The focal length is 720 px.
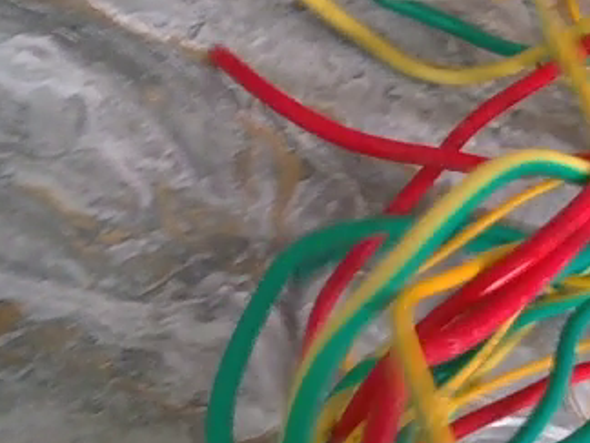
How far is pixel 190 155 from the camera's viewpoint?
0.111m

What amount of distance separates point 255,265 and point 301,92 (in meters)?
0.030

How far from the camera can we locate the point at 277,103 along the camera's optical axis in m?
0.117

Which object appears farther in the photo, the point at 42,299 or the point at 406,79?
the point at 406,79

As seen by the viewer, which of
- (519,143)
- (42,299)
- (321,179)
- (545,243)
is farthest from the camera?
(519,143)

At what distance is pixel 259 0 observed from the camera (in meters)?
0.120

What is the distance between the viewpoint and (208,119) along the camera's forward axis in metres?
0.113

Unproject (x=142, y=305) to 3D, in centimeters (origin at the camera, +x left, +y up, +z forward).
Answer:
(2.2, -1.2, 10.5)

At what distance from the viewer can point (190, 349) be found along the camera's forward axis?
0.352 feet

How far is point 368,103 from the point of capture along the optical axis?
12.7 centimetres

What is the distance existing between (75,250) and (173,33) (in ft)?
0.122

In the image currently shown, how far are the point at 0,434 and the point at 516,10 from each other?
121mm

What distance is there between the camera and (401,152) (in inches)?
4.71

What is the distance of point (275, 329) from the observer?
114mm

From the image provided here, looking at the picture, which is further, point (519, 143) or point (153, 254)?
point (519, 143)

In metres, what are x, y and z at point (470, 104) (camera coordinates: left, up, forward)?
(-0.033, 0.022, 0.137)

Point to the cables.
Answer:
(561, 252)
